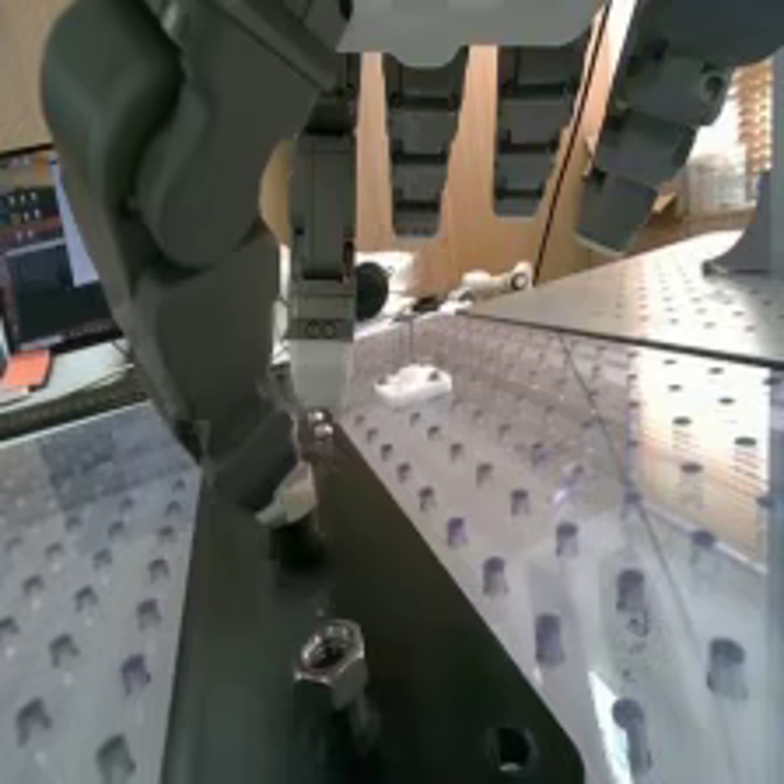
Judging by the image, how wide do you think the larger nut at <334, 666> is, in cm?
about 1.2 centimeters

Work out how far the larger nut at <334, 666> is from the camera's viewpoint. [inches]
about 3.3 inches

